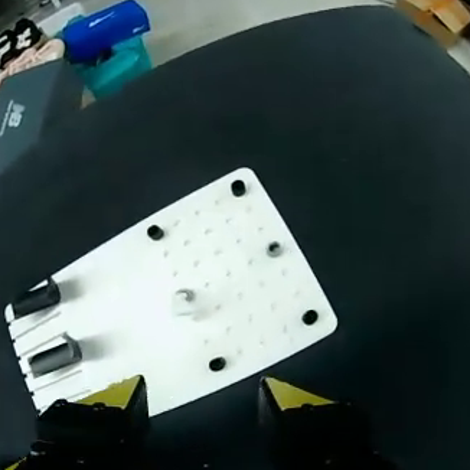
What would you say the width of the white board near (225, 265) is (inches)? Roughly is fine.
~6 in

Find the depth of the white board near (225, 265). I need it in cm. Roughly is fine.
~25 cm

